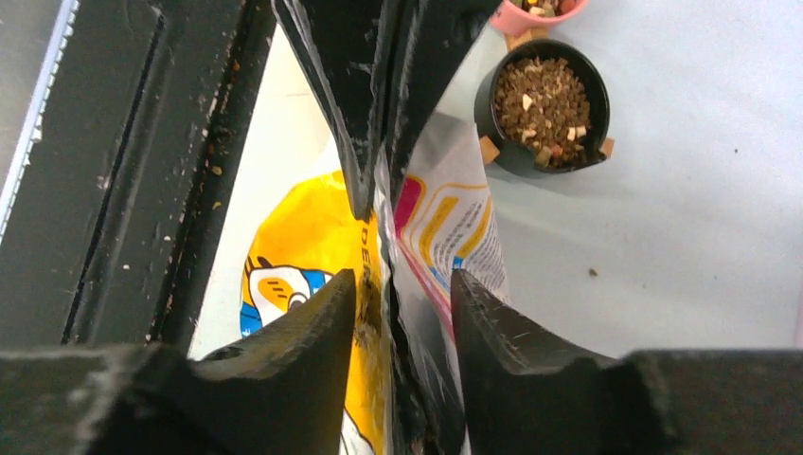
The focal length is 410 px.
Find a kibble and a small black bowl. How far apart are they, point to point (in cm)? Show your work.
Kibble: pixel (542, 106), depth ≈ 38.0 cm
Small black bowl: pixel (517, 156), depth ≈ 36.9 cm
Difference in the image plane ≈ 5.6 cm
Depth difference = 38.0 - 36.9 = 1.1 cm
Total distance = √(difference in the image plane² + depth difference²) = √(5.6² + 1.1²) = 5.7 cm
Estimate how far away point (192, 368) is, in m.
0.04
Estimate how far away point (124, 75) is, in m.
0.33
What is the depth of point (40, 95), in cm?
32.1
